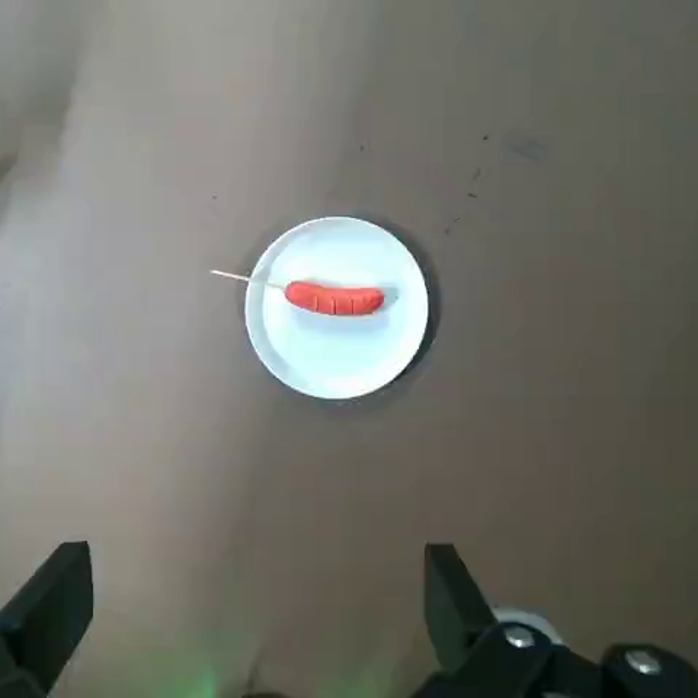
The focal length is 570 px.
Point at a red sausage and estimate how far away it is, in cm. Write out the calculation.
Position in the image: (335, 301)
Endpoints: (283, 294), (383, 303)
Apparent size = √((383 - 283)² + (303 - 294)²) = 100 px
True size ≈ 10.0 cm
Distance from the camera = focal length · true size / apparent size = 570 · 10.0 / 100 = 57.0 cm
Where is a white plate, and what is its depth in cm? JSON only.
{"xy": [335, 365], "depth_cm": 59.3}
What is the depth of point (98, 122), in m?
0.57
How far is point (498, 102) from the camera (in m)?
0.55
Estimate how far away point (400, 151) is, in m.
0.56
